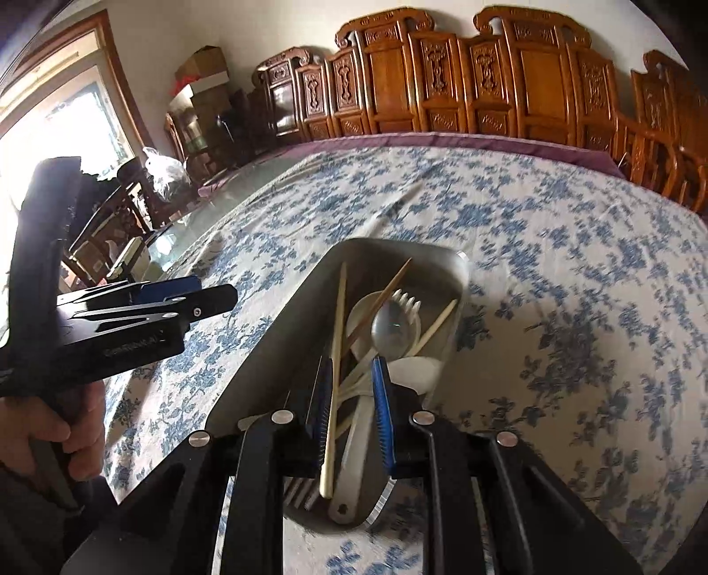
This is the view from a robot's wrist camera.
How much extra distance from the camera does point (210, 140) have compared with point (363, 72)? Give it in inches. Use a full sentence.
Point (210, 140) is more remote from the camera than point (363, 72) by 16 inches.
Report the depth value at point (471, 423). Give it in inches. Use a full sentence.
The range from the camera to point (471, 423) is 6 inches.
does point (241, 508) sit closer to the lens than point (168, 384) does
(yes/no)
yes
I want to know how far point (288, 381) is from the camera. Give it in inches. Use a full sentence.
Point (288, 381) is at a depth of 8 inches.
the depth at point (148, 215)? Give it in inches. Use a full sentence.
From the viewpoint of this photo, point (148, 215) is 44 inches away.
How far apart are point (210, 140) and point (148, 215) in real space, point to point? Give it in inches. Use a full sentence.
Point (210, 140) and point (148, 215) sit about 26 inches from each other.
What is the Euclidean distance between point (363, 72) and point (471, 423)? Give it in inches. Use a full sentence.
Point (471, 423) lies at a distance from point (363, 72) of about 57 inches.
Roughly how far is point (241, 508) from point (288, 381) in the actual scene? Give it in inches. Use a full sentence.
Point (241, 508) and point (288, 381) sit about 7 inches from each other.
